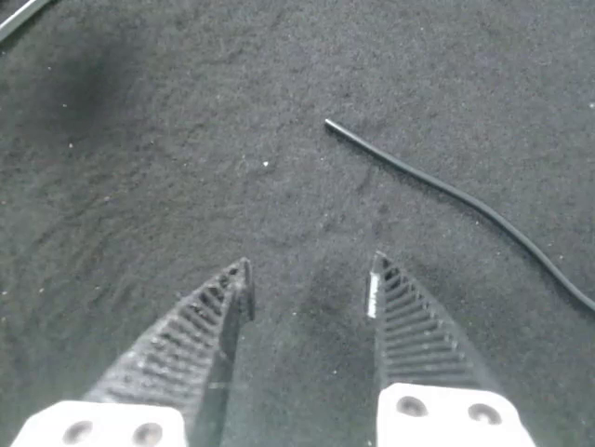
The camera sees the point at (151, 75) at a depth of 17.2 cm.
The point at (432, 207) and the point at (318, 431) are 8.9 cm apart.
In this image, the depth of the point at (463, 247) is roughly 15.5 cm.
Looking through the camera, the point at (271, 198) is about 16.0 cm away.
The distance from the point at (463, 247) to the point at (151, 75) is 13.9 cm.
From the lens, the point at (104, 399) is about 8.0 cm away.
Going straight from the point at (271, 198) to the point at (305, 416) covers 7.7 cm.
The distance from the camera to the point at (305, 416) is 14.4 cm.
